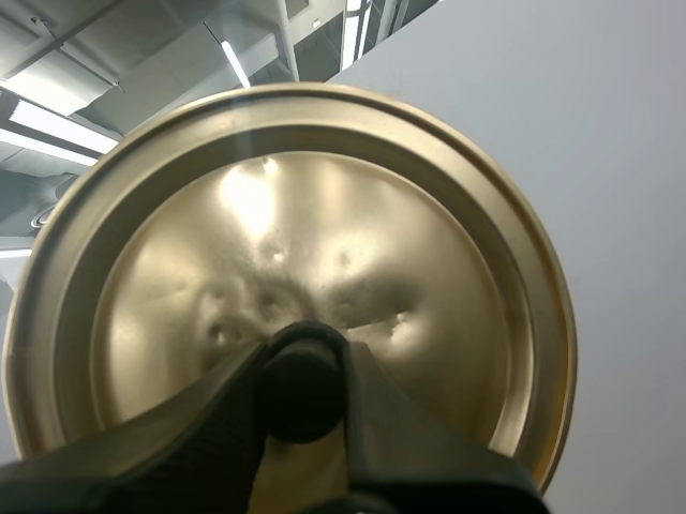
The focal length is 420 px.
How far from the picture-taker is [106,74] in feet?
7.368

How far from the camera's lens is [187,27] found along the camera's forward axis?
2169mm

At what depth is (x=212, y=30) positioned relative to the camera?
2273 millimetres

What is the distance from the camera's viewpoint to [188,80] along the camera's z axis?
2.316 metres

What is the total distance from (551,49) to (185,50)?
7.785 ft

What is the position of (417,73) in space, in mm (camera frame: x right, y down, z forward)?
(66, -179, 409)

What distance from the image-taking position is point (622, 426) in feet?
1.233

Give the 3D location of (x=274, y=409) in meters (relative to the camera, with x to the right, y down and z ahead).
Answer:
(-0.020, 0.042, 0.112)

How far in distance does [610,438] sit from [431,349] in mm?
347

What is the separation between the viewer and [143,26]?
203.5 cm

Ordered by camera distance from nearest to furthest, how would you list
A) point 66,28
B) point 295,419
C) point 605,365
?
point 295,419 → point 605,365 → point 66,28

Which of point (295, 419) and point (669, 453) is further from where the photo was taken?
point (669, 453)

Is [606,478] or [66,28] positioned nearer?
[606,478]

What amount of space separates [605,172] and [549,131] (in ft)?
0.211

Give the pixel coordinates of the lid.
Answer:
[323,213]

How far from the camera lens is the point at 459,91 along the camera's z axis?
1.329ft

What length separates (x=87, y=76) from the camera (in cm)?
215.2

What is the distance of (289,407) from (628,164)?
16.00 inches
